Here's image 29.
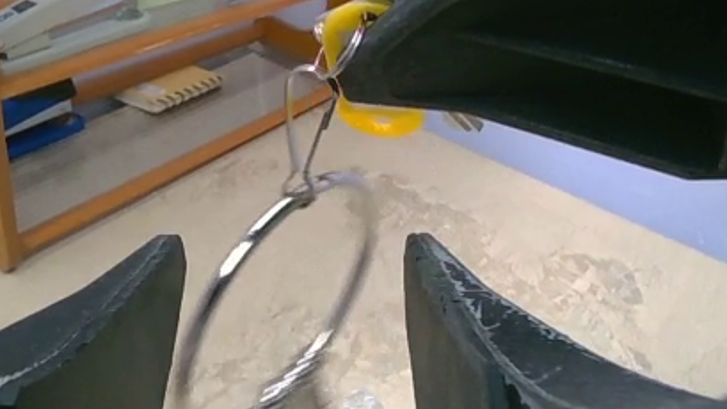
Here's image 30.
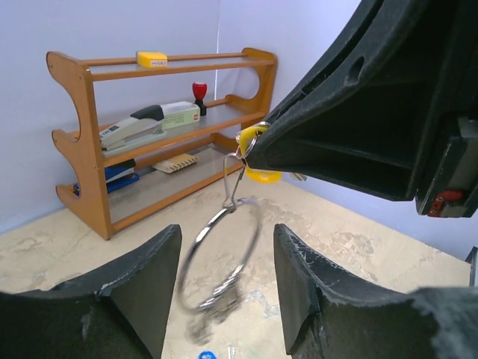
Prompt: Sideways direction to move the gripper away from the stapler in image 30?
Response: Right

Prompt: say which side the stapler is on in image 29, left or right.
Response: Left

